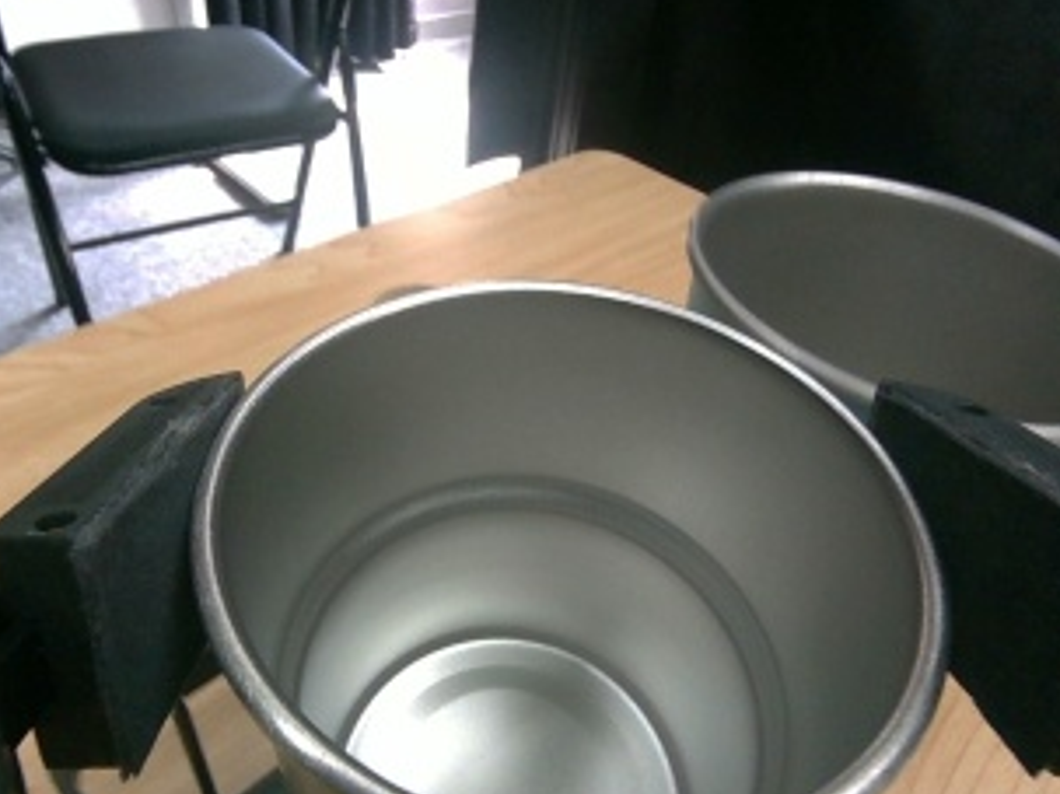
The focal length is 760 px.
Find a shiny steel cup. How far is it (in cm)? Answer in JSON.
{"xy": [568, 561], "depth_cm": 11.9}
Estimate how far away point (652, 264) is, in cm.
44.8
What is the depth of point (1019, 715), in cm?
7.3
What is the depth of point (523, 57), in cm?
140.9
